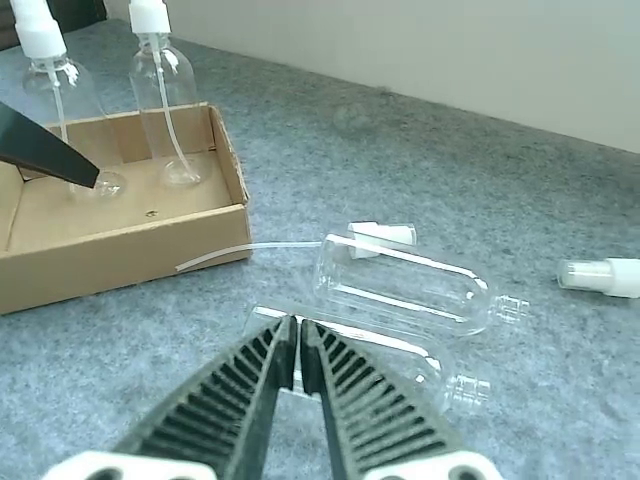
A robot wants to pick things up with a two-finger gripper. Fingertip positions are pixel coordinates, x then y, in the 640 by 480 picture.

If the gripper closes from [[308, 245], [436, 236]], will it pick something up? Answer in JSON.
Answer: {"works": true}

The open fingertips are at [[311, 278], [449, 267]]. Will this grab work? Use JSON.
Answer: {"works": false, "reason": "misses"}

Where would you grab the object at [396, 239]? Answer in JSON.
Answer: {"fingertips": [[367, 217], [381, 279]]}

